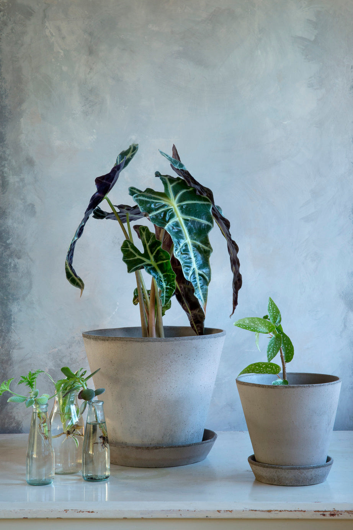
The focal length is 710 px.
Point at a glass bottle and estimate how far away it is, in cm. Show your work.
Location: (95, 445)
Opposite edges: (95, 401), (95, 480)
Apparent span = 480 - 401 = 79 px
Real span: about 11.2 cm
Depth = focal length * real span / apparent span = 710 * 11.2 / 79 = 100.7 cm
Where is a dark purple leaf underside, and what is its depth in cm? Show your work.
Location: (221, 225)
Opposite edges: (174, 145), (237, 304)
Apparent span = sqrt((237 - 174)^2 + (304 - 145)^2) = 171 px
Real span: about 25.5 cm
Depth = focal length * real span / apparent span = 710 * 25.5 / 171 = 105.9 cm
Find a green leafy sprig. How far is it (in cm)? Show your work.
Location: (273, 343)
Opposite edges: (268, 298), (277, 384)
Apparent span = sqrt((277 - 268)^2 + (384 - 298)^2) = 86 px
Real span: about 12.4 cm
Depth = focal length * real span / apparent span = 710 * 12.4 / 86 = 102.4 cm
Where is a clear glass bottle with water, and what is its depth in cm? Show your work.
Location: (67, 433)
Opposite edges: (64, 392), (68, 473)
Apparent span = sqrt((68 - 64)^2 + (473 - 392)^2) = 81 px
Real span: about 12.1 cm
Depth = focal length * real span / apparent span = 710 * 12.1 / 81 = 106.1 cm
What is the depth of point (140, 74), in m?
1.315
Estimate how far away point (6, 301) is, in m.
1.304
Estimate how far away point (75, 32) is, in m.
1.311
